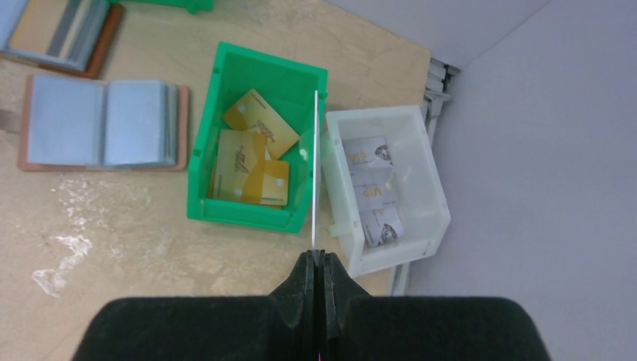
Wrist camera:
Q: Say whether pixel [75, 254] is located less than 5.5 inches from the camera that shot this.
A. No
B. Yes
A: A. No
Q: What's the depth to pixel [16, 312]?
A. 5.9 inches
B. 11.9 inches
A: B. 11.9 inches
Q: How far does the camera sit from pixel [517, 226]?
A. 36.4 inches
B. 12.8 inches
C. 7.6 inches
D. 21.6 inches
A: B. 12.8 inches
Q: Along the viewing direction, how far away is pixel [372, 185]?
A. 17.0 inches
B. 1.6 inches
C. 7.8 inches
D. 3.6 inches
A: A. 17.0 inches
